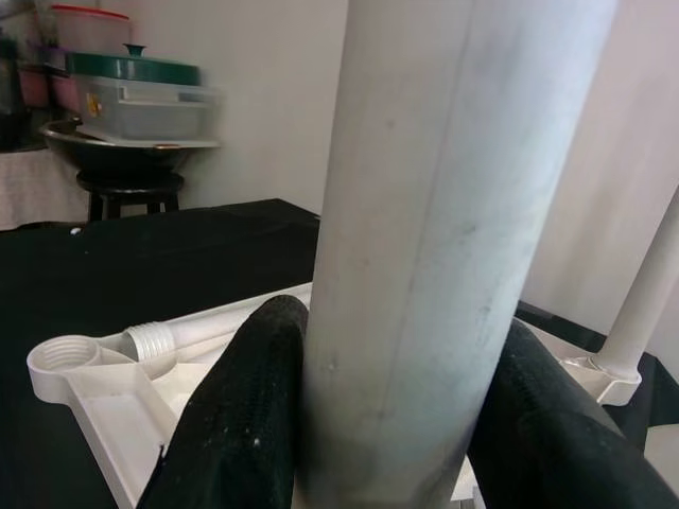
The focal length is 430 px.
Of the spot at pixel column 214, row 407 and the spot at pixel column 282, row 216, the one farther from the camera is the spot at pixel column 282, row 216.
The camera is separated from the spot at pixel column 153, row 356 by 36 cm.
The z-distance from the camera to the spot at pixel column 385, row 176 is 6 cm.
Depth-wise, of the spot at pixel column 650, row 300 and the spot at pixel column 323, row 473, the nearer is the spot at pixel column 323, row 473.
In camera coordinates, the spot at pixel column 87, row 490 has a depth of 28 cm.
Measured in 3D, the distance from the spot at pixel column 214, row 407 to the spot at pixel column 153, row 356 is 33 cm.
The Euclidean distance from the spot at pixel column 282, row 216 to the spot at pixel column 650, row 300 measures 61 cm.
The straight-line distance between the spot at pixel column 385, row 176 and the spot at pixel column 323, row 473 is 5 cm.
